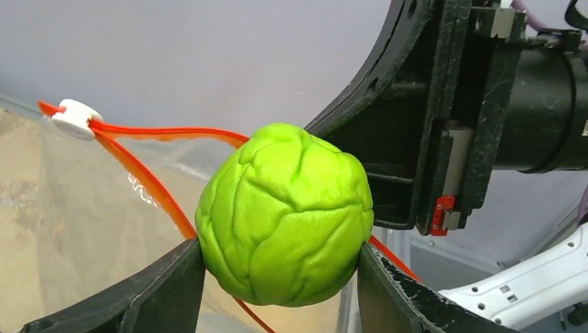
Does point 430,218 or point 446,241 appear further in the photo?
point 446,241

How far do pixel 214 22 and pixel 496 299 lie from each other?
473 millimetres

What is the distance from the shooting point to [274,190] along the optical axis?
125 mm

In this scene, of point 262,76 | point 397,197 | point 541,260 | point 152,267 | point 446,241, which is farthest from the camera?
point 446,241

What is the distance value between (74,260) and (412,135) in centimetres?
44.4

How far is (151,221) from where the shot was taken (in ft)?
1.757

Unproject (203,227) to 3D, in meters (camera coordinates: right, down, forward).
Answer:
(-0.032, 0.021, 0.136)

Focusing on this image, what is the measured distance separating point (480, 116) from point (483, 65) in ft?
0.061

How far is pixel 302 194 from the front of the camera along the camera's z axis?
124 millimetres

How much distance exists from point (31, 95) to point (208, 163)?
329 mm

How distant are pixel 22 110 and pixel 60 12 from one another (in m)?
0.175

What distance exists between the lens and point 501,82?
140mm

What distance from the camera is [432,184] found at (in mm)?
161

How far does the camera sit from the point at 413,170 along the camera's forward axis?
0.557 feet

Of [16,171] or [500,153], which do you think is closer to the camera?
[500,153]

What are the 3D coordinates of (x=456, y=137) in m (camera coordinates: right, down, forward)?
(0.063, -0.011, 0.152)

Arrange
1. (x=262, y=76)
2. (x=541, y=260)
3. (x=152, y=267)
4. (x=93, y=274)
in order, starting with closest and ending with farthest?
(x=152, y=267) → (x=541, y=260) → (x=93, y=274) → (x=262, y=76)

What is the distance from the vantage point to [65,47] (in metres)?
0.613

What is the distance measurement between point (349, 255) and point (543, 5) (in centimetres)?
47.9

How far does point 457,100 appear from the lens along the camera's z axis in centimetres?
15.7

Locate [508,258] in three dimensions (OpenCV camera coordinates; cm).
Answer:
(38.0, 16.4, 67.8)

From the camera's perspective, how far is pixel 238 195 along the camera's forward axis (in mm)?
129

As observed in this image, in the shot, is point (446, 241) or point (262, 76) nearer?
point (262, 76)
